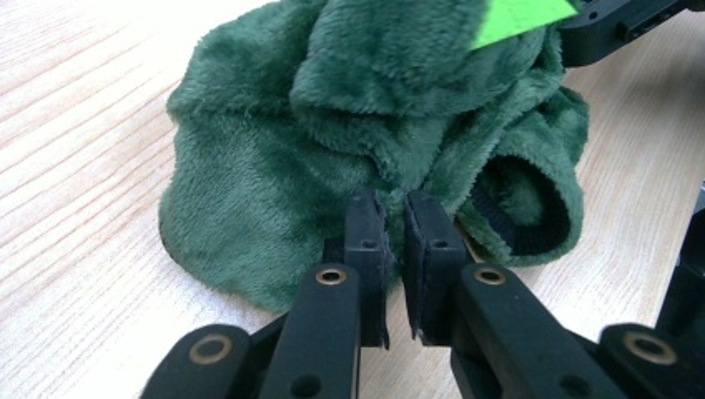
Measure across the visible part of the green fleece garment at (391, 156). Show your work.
True size ≈ 14.0 cm
Edge pixels: (177, 156), (579, 156)
Size in pixels = 579 − 177 = 402 px
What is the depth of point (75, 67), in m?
0.15
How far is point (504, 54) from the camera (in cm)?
11.4
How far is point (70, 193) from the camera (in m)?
0.13
